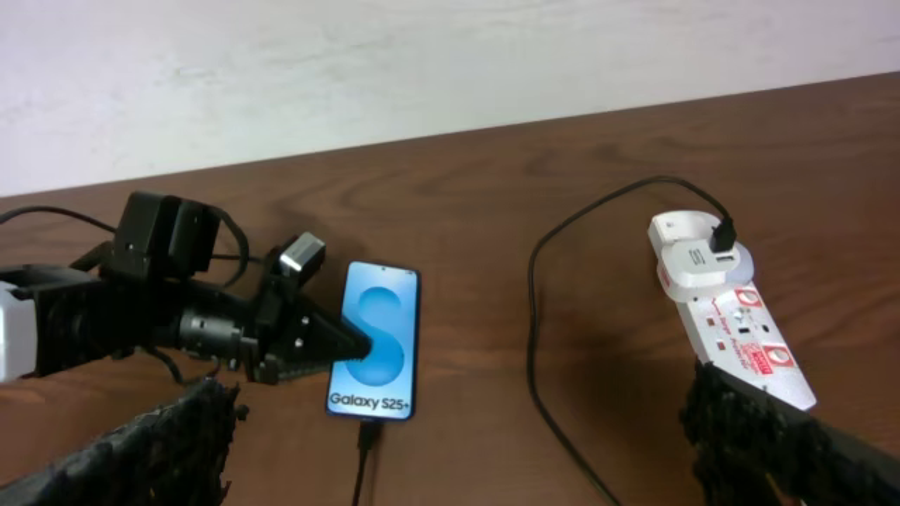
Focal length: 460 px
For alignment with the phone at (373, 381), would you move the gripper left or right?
That's left.
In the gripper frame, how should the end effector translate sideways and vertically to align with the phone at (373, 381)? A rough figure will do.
Move the gripper 0.07 m left and 0.20 m down.
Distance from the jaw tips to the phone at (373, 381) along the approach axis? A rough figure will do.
0.25 m.
